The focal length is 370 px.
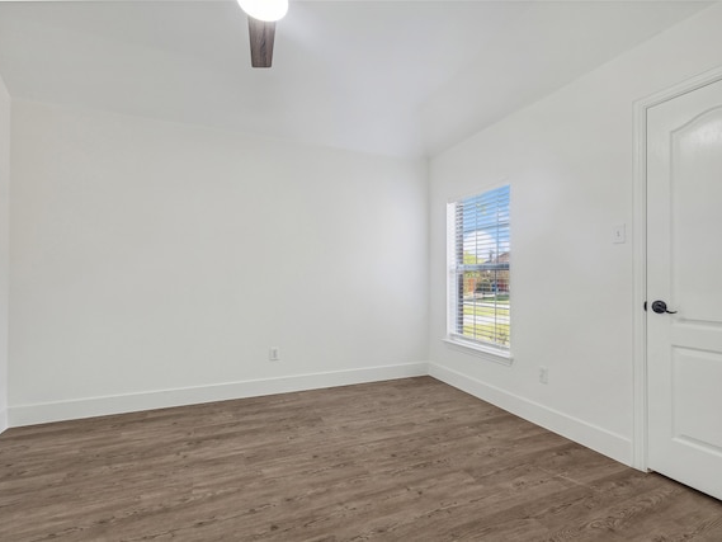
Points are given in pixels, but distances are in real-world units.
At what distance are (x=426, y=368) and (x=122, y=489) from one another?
310 centimetres

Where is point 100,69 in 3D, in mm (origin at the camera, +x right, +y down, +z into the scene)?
(-1966, -1527, 2824)

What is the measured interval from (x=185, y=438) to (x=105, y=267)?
160 centimetres

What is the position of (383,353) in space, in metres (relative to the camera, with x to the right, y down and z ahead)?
(0.26, 0.93, 4.16)

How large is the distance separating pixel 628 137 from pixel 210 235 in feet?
10.9

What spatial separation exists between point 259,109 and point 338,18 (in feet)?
4.04

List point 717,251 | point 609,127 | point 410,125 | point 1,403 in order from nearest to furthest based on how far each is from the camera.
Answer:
point 717,251, point 609,127, point 1,403, point 410,125

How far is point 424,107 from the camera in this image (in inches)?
138

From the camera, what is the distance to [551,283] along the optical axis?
109 inches

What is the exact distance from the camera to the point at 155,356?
10.8ft

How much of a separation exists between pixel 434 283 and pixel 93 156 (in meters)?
3.49

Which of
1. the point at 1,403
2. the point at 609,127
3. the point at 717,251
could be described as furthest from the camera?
the point at 1,403

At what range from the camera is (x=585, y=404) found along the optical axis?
8.18 feet

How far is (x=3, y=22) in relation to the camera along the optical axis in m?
2.45

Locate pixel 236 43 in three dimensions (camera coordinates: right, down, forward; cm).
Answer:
(-90, -165, 270)

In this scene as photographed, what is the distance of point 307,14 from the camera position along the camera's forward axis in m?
2.39

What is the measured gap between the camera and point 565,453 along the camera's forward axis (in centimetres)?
237

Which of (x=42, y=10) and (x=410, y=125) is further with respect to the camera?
(x=410, y=125)

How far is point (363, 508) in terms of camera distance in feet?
6.05

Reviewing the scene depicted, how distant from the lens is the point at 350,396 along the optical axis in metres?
3.59

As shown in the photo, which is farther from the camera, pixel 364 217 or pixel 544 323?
pixel 364 217

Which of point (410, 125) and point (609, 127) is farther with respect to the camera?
point (410, 125)

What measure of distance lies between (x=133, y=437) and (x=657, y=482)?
11.0ft
